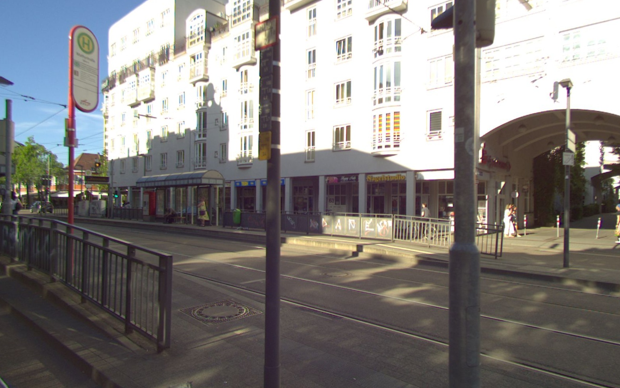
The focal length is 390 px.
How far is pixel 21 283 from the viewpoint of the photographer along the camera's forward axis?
271 inches

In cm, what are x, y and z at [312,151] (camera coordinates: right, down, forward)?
(16, -280, 2683)

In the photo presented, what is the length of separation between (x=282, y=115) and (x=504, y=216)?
62.3ft

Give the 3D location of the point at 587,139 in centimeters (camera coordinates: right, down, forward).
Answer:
(1815, -346, 2520)

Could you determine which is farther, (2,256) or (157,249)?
(157,249)

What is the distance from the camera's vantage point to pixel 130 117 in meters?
46.7

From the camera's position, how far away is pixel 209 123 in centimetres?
3567

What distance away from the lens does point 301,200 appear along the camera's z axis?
31861mm

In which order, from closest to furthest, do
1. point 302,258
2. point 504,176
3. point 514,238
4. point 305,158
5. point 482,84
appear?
1. point 482,84
2. point 302,258
3. point 514,238
4. point 504,176
5. point 305,158

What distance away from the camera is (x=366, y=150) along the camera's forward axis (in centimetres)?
2391

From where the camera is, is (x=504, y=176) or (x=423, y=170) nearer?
(x=423, y=170)

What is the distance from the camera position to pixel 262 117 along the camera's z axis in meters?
2.89

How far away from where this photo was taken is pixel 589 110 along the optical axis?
54.9 feet

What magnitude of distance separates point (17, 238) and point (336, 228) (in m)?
10.1

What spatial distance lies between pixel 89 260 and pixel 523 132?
2024 centimetres

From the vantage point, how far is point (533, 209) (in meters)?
27.9

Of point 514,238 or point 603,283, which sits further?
point 514,238

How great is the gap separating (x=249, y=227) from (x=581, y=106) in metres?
16.0

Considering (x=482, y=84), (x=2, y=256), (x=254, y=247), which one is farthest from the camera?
(x=254, y=247)

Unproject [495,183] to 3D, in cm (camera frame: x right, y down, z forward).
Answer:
(1045, -55, 2176)

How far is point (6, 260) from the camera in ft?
27.6

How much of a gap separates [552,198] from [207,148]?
27994 millimetres

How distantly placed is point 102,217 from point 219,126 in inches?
465
